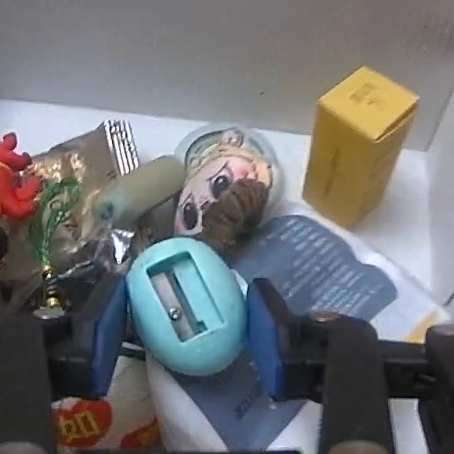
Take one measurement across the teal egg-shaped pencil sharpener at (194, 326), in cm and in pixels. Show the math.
Real span: about 3.5 cm
Edges: (174, 238), (206, 376)
Span in the image = sqrt((206 - 174)^2 + (376 - 238)^2) = 142 px
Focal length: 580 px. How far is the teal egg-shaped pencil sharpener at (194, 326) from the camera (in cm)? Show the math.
Distance from the camera = focal length * real span / span in the image = 580 * 3.5 / 142 = 14.3 cm
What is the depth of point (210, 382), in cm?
16.2
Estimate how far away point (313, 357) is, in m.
0.097
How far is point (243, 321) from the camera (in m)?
0.133
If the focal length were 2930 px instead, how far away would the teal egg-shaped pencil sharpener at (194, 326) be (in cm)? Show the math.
Distance from the camera = focal length * real span / span in the image = 2930 * 3.5 / 142 = 72.2 cm
